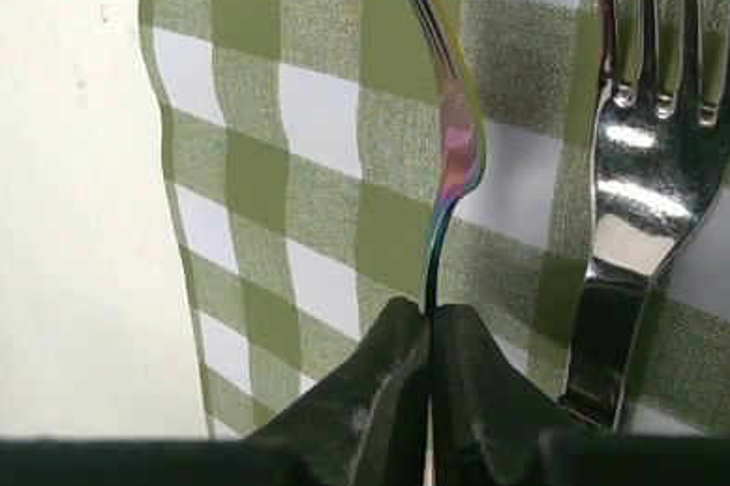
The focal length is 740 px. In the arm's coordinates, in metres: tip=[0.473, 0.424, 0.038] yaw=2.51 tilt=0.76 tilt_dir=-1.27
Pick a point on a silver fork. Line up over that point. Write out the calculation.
Silver fork: at (657, 115)
Spot straight below the gripper: (476, 283)
Offset right in the picture: about 0.036 m
Offset up in the picture: about 0.046 m
Picture right, in the arm's axes = (cos(yaw), sin(yaw)) = (cos(2.51), sin(2.51)) = (-0.807, 0.590)
Picture up, in the arm's axes = (-sin(yaw), cos(yaw)) = (-0.590, -0.807)
Move = offset right * picture right + offset up * picture up = 0.036 * (-0.807, 0.590) + 0.046 * (-0.590, -0.807) = (-0.056, -0.016) m
New position = tip + move = (0.473, 0.424) + (-0.056, -0.016) = (0.417, 0.408) m
Distance to move = sqrt((-0.056)^2 + (-0.016)^2) = 0.058 m
Lined up already (within 0.02 m)? 0.058 >= 0.02, so no
